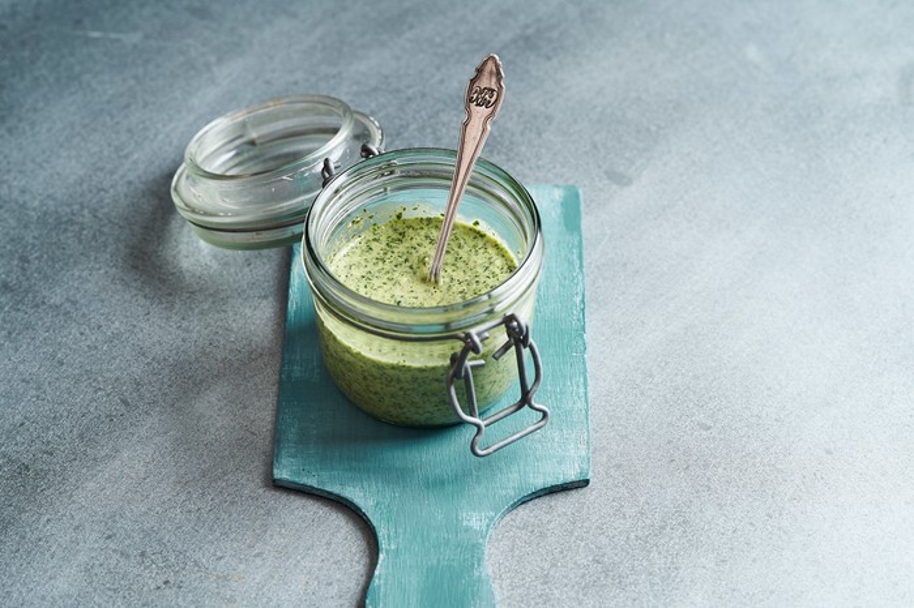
I'm about to grab the green pesto sauce located at (406, 285). How wide is it? [metres] Roughly is fine. Return JSON.
=> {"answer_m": 0.09}
how wide would u say the metal clasp located at (466, 376) is
[metres] Roughly is fine. Return JSON.
=> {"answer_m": 0.04}
Jaw opening for the glass jar located at (419, 337)? [metres] Roughly is fine. Return JSON.
=> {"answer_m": 0.09}
How much does the jar lid located at (265, 168) measure along its longest side? [metres] Roughly is fine. Return JSON.
=> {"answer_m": 0.10}
Is the breadth of the jar rim located at (423, 315) smaller than 0.06 metres? Return JSON.
=> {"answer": false}
what depth is the glass jar located at (419, 337) at
[metres] Roughly is fine. Return JSON.
=> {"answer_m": 0.66}
How far away from the viewer does the green pesto sauce located at (406, 285) sit? [metres] Roughly is fine. Return JSON.
=> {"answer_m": 0.70}
